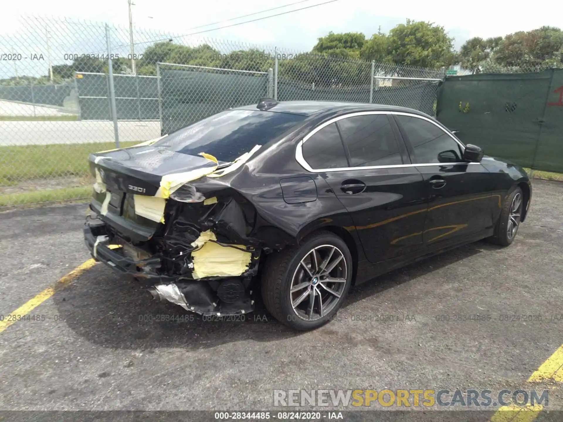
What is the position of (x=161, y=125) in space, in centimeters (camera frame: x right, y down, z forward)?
(-204, -145, 704)

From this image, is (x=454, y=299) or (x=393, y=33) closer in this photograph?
(x=454, y=299)

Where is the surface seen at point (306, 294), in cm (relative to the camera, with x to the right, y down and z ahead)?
(19, 62, 307)

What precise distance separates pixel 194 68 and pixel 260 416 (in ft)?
20.3

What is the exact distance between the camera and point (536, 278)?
4.24 metres

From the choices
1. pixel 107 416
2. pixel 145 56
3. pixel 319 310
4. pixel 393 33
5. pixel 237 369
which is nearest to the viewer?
pixel 107 416

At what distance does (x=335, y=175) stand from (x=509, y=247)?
322 centimetres

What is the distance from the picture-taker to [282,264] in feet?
9.41

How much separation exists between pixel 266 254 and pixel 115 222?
1131mm

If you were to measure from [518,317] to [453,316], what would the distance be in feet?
1.78

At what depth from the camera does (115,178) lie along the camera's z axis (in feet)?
9.60

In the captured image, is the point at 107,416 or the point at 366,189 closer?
the point at 107,416

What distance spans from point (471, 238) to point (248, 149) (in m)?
2.90

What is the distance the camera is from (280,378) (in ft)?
8.50

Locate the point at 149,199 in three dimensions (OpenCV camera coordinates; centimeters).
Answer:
(-85, -7, 267)

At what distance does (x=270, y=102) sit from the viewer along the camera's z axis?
3865mm

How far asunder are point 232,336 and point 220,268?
0.62 meters

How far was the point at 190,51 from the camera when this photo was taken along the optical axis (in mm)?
8008

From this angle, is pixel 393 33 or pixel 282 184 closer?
pixel 282 184

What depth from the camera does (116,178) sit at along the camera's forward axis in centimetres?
290

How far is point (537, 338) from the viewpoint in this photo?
3145 millimetres

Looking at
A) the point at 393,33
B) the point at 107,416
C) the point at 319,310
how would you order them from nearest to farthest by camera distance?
1. the point at 107,416
2. the point at 319,310
3. the point at 393,33

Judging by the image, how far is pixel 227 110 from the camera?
406 centimetres
